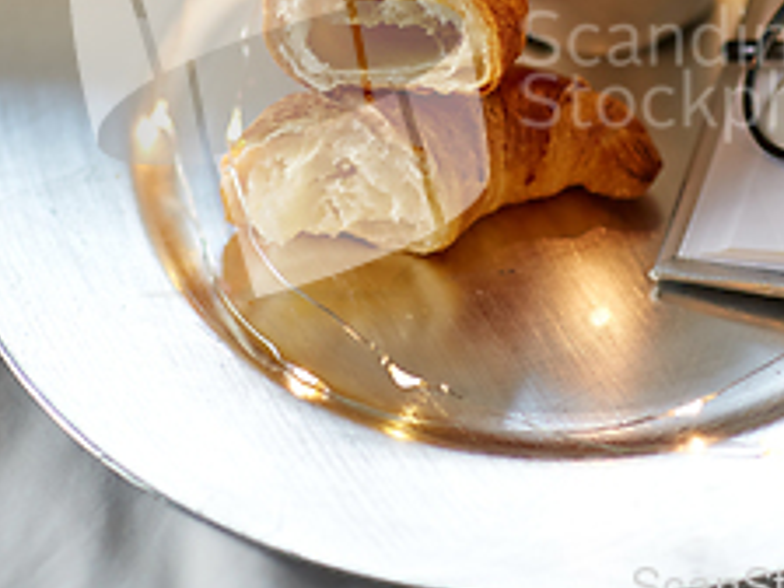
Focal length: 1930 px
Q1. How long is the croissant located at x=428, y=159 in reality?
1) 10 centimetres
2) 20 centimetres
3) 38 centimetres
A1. 1

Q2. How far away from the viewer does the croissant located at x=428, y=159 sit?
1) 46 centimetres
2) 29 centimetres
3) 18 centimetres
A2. 1

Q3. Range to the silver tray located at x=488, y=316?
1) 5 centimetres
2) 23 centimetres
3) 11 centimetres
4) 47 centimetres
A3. 4

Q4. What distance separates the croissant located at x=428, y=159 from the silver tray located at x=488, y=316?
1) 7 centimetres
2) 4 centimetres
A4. 2

